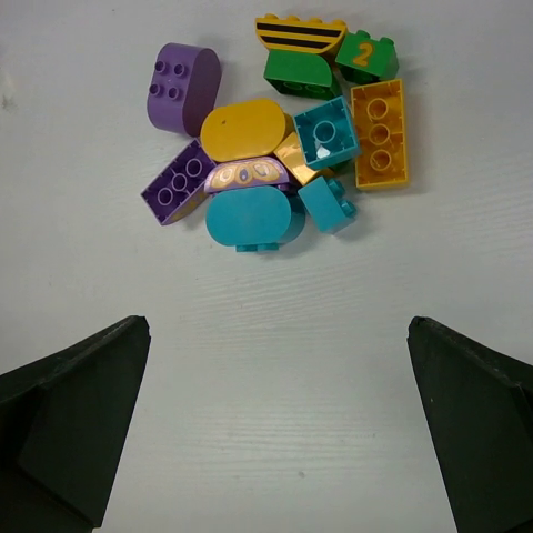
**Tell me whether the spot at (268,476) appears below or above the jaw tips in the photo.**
Below

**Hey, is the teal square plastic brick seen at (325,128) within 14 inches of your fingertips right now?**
Yes

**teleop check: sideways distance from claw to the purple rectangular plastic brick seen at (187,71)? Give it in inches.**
2.5 inches left

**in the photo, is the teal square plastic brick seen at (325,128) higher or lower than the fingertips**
Higher

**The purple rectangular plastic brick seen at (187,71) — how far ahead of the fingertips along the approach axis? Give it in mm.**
212 millimetres

